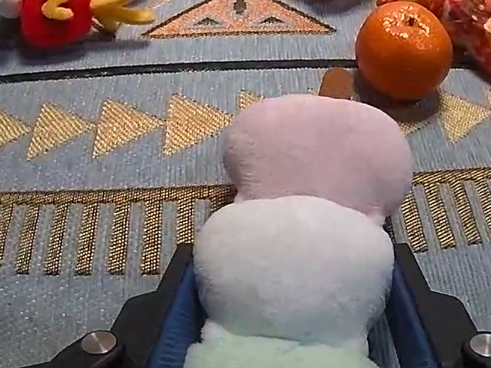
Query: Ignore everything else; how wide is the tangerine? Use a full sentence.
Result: The true width of the tangerine is 37 mm.
